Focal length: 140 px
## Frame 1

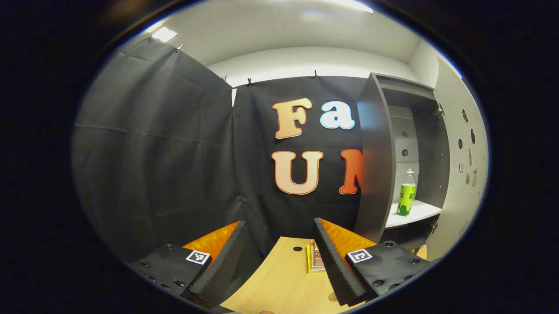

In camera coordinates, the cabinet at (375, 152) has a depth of 47.7 cm.
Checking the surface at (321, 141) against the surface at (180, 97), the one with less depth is the surface at (180, 97).
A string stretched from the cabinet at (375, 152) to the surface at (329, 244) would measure 53.8 cm.
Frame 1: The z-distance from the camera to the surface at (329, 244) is 8.7 cm.
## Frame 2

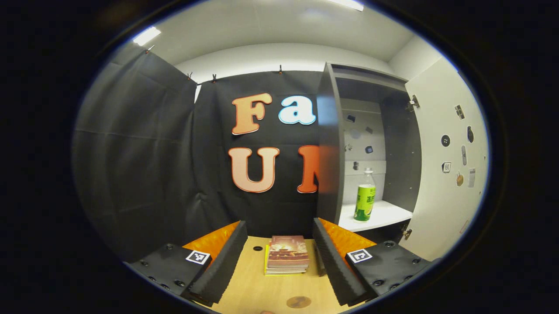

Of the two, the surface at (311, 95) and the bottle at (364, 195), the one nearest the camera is the bottle at (364, 195).
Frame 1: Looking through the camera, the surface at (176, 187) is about 49.5 cm away.
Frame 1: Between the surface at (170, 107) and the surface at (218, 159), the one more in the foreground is the surface at (170, 107).
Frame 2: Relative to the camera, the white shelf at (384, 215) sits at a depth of 39.1 cm.
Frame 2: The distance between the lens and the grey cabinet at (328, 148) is 47.5 cm.
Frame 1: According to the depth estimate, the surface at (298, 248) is 70.1 cm from the camera.
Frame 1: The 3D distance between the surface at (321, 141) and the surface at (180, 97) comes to 86.8 cm.
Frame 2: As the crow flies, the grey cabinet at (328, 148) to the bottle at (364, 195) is 22.5 cm.
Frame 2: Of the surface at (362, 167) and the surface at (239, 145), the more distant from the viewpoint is the surface at (239, 145).
